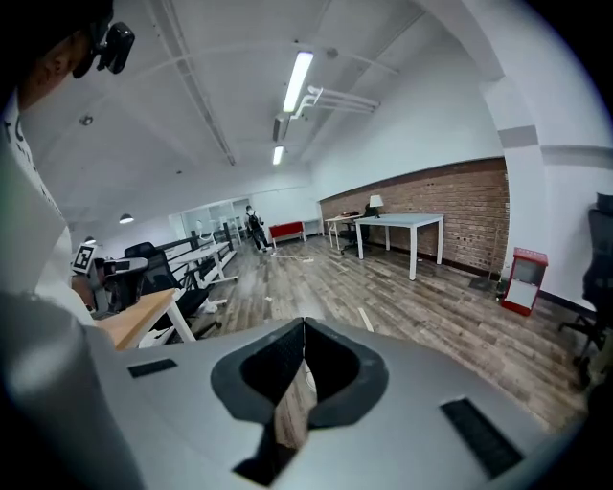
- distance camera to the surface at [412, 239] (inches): 58
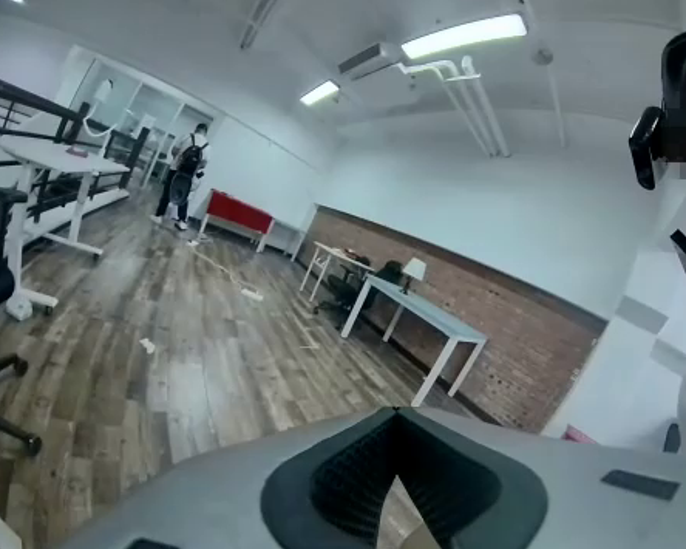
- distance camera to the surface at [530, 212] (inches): 74
